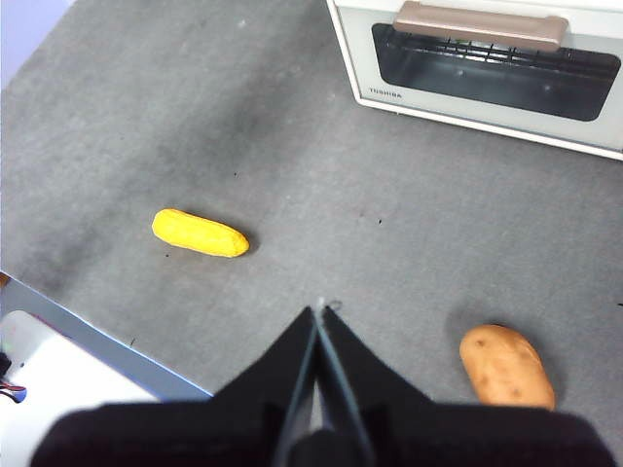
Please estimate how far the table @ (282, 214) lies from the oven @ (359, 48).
roughly 8.4 inches
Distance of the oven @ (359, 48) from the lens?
Approximately 18.7 inches.
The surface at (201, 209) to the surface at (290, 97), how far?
Somewhere around 8.0 inches.
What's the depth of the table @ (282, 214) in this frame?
21.8 inches from the camera.
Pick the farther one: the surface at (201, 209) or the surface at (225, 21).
The surface at (225, 21) is further.
